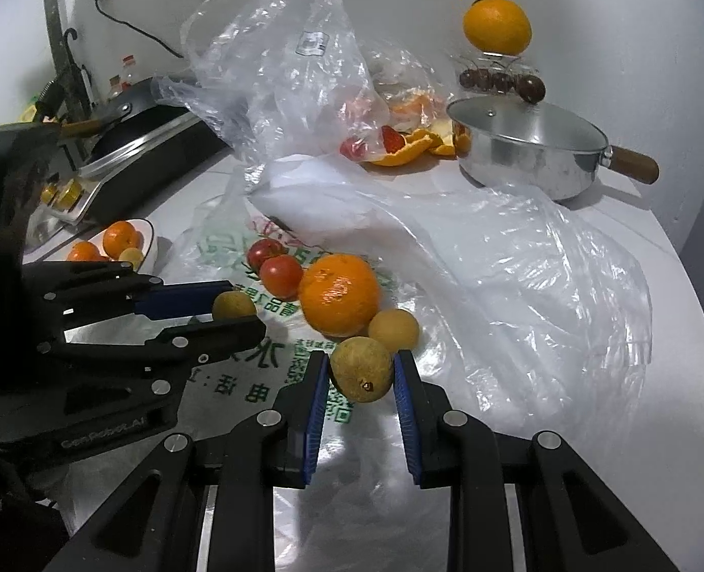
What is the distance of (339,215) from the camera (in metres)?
0.170

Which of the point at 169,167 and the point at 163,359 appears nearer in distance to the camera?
the point at 163,359

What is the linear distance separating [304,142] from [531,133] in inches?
8.57

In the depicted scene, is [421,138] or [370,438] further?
[421,138]

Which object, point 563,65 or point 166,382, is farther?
point 563,65

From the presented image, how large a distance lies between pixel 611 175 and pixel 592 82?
229 millimetres

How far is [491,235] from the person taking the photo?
11.6 cm

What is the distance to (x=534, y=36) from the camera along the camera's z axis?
12.58 inches

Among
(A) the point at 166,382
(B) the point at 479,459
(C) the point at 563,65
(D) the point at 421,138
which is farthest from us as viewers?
(C) the point at 563,65

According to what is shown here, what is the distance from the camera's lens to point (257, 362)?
173 millimetres

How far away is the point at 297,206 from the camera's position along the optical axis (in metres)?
0.174

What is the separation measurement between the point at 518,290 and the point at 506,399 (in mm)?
51

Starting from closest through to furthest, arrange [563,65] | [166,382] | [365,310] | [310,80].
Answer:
1. [166,382]
2. [365,310]
3. [310,80]
4. [563,65]

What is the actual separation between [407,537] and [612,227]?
29.1 centimetres

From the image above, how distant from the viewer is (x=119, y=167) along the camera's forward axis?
0.280 m

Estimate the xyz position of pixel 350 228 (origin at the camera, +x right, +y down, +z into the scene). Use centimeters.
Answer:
(-0.1, -3.2, 17.0)

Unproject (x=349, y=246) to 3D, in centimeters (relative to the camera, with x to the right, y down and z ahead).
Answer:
(-0.1, -2.2, 17.9)

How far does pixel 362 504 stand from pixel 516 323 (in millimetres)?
100

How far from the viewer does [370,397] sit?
0.368ft

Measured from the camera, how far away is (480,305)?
0.377 feet

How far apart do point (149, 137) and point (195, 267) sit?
0.263 m

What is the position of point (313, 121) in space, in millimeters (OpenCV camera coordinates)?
(-39, -163, 278)

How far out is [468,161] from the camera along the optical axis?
0.874 feet
